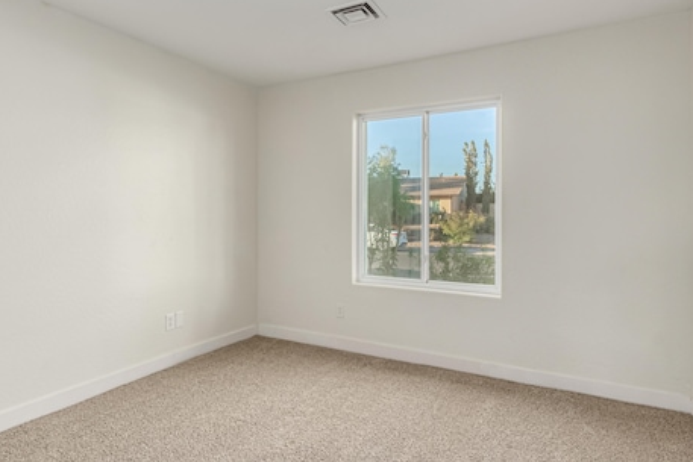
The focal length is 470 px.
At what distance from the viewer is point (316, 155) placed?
4.37 meters

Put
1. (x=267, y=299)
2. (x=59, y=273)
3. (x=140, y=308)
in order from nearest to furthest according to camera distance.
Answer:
(x=59, y=273), (x=140, y=308), (x=267, y=299)

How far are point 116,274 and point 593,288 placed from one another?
327 cm

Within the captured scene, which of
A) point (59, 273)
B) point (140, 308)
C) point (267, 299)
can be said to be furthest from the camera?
point (267, 299)

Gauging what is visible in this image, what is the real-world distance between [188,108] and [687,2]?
11.3 ft

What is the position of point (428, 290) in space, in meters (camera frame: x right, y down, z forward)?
(0.65, 0.47, 3.95)

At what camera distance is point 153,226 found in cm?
351

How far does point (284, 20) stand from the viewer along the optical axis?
9.88 ft

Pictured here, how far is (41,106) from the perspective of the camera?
2665 mm

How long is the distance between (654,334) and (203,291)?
3.27 m

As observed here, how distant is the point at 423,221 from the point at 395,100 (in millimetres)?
1056

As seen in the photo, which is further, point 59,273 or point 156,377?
point 156,377

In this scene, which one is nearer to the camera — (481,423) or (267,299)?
(481,423)

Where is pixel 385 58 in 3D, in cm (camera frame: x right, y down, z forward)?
(31, -141, 382)

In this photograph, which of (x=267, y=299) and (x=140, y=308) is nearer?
(x=140, y=308)

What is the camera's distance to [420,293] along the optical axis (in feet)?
13.0

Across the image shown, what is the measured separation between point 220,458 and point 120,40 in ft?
9.13

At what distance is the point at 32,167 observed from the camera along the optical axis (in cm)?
263

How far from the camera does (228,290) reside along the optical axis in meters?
4.32

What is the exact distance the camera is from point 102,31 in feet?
9.91

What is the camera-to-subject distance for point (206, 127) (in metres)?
4.00

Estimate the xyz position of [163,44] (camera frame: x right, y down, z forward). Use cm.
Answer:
(-139, -141, 339)

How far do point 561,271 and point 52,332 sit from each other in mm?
3374
